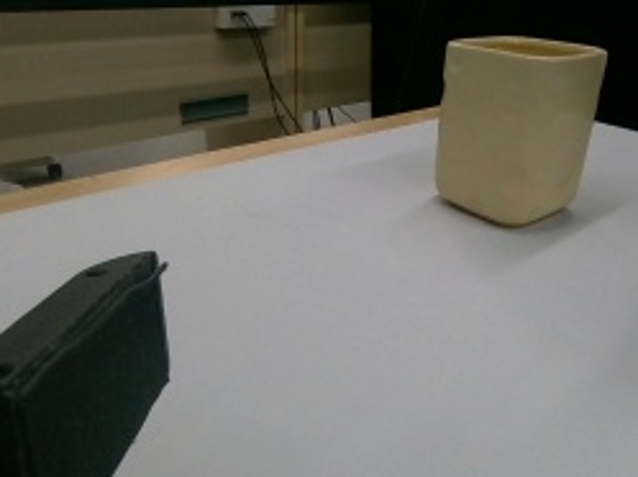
- To pick up the cream square cup at x=516, y=126, how wide is it across (cm)? Roughly is fine. Use a full sentence.
- The true width of the cream square cup at x=516, y=126 is 9 centimeters.
